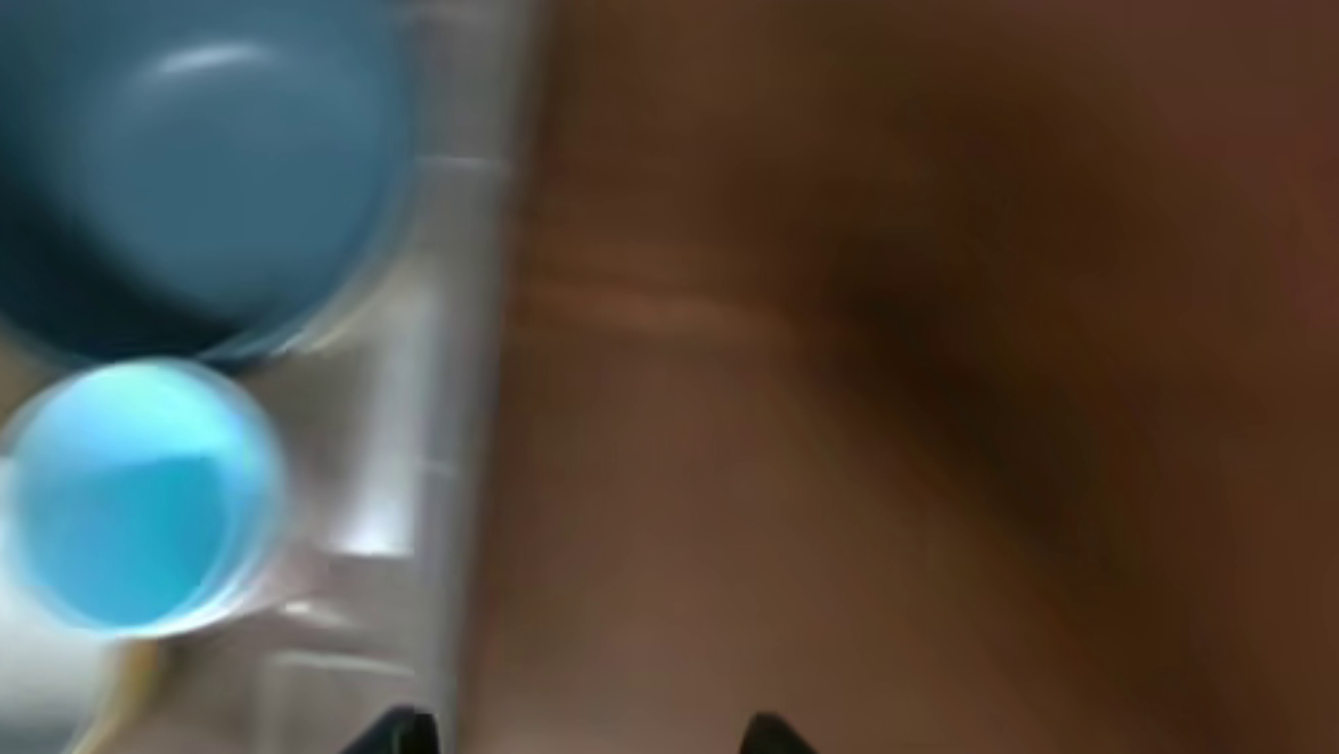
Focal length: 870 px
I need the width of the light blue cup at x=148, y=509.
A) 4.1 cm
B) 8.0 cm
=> B) 8.0 cm
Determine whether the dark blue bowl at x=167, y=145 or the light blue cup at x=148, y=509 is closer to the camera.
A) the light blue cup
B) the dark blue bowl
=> A) the light blue cup
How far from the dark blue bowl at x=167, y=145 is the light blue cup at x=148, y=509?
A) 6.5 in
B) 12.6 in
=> A) 6.5 in
